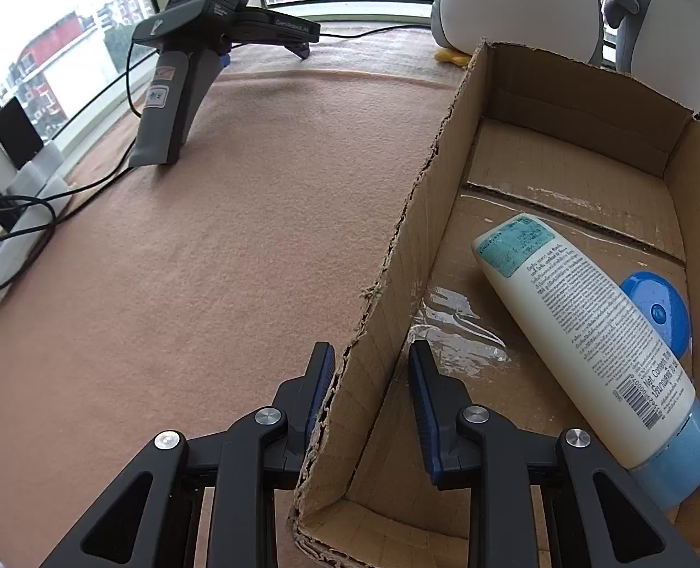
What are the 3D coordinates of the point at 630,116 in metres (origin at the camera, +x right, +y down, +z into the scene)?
(0.186, -0.109, 0.146)

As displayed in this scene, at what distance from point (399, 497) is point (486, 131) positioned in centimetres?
21.2

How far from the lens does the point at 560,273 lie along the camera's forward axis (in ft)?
0.355

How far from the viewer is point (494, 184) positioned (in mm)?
169

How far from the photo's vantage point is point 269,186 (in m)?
0.195

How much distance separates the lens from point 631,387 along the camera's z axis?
81mm

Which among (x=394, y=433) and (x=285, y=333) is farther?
(x=285, y=333)

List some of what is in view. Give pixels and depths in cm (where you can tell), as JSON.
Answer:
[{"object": "pale-blue cap", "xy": [678, 460]}, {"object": "round blue disc", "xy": [657, 309], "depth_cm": 10.8}]

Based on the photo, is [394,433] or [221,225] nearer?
[394,433]

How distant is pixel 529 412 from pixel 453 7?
32.3 centimetres

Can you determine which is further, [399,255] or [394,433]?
[394,433]

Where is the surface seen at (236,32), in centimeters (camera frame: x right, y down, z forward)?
(-9.6, -20.0, 20.7)

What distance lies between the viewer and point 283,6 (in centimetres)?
37.6

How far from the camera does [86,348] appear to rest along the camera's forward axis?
0.153 metres

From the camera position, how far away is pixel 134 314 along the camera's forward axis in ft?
0.528

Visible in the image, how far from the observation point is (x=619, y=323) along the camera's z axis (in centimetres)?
9.2

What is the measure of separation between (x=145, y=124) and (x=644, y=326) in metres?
0.307
